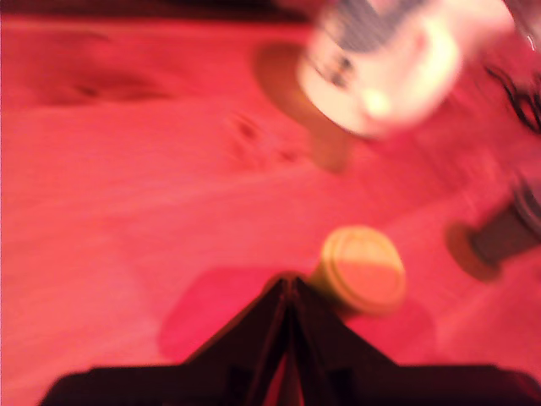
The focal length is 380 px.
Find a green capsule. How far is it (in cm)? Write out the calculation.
Position in the image: (362, 271)
Edge pixels: (320, 252), (406, 287)
Size in the image = sqrt((406 - 320)**2 + (287 - 252)**2) = 93 px
Actual size ~ 2.8 cm
Distance = focal length * actual size / size in the image = 380 * 2.8 / 93 = 11.4 cm
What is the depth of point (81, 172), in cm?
13.5
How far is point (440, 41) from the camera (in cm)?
16.2
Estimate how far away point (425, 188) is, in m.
0.224
